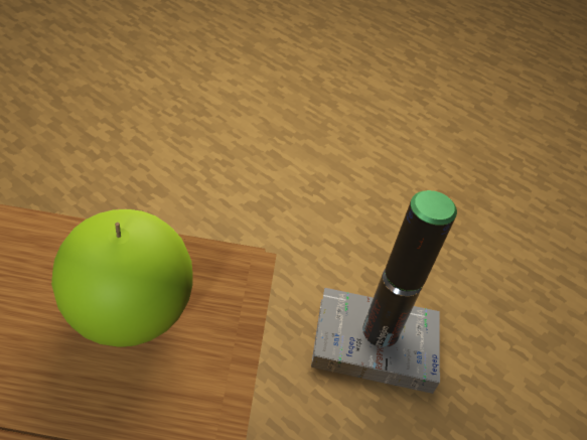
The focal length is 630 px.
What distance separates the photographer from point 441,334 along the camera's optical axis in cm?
97.1

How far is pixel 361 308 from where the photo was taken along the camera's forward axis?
0.944 metres

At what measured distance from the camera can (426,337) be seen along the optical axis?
92.4 centimetres

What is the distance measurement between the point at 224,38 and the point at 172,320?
118.7 centimetres

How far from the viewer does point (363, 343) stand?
904 millimetres

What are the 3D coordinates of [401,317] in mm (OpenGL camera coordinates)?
(142, -129, -845)

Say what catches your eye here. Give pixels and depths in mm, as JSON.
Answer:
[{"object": "book", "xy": [373, 360], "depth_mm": 887}, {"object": "can", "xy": [420, 240], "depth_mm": 733}]

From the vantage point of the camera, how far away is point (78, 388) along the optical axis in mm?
360

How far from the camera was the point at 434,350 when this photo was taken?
0.911 metres

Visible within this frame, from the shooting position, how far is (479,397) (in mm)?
908

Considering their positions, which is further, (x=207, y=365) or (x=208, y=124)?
(x=208, y=124)

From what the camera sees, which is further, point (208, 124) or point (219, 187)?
point (208, 124)

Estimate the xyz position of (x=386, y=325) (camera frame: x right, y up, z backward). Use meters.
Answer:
(0.124, -0.143, -0.859)

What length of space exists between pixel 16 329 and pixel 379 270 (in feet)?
2.395

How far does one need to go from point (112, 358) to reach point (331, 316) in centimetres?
58.0

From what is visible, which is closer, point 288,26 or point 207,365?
point 207,365

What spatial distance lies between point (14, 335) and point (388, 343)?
60.7cm

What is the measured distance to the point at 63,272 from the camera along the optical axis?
0.338 metres
